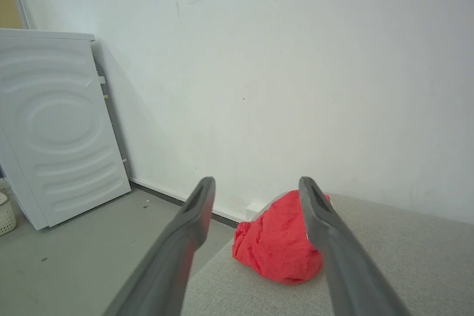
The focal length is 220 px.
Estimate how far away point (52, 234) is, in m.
1.105
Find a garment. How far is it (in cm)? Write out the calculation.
Location: (272, 247)
Edges: (262, 214), (286, 283)
Apparent size = sqrt((286 - 262)^2 + (283 - 214)^2) = 73 px
True size ≈ 10.3 cm
Distance from the camera = focal length * true size / apparent size = 220 * 10.3 / 73 = 31.0 cm
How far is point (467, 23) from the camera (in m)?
0.376
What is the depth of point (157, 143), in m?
1.112
